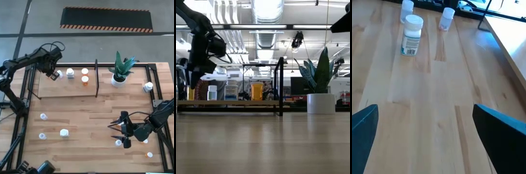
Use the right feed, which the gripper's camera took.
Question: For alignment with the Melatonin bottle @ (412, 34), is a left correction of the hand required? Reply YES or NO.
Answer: YES

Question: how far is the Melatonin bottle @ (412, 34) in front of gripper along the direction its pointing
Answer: approximately 263 mm

